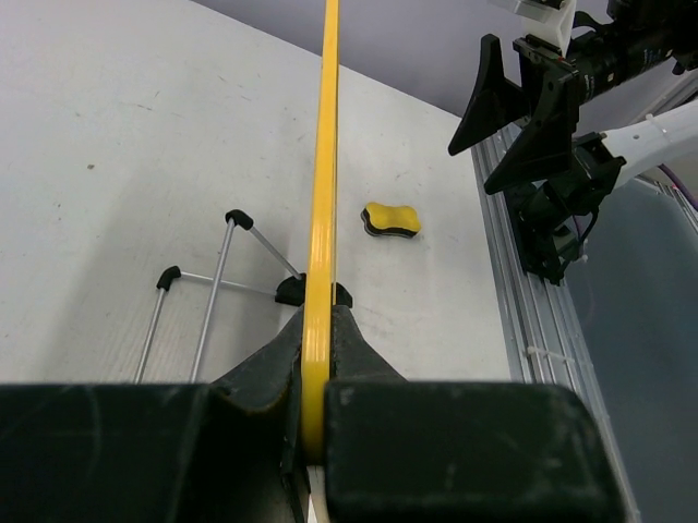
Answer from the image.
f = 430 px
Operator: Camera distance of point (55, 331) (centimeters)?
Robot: I'd estimate 32.4 centimetres.
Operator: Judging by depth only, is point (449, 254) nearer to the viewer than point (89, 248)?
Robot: No
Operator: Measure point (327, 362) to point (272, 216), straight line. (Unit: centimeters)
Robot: That's roughly 39.4 centimetres.
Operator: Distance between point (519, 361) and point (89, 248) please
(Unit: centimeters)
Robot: approx 46.4 centimetres
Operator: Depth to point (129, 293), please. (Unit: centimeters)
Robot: 36.3 centimetres.
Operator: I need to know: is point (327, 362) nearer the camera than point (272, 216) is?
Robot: Yes
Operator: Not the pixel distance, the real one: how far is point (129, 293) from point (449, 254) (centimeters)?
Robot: approx 37.5 centimetres
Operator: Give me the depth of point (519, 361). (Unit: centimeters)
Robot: Around 49.8 centimetres.
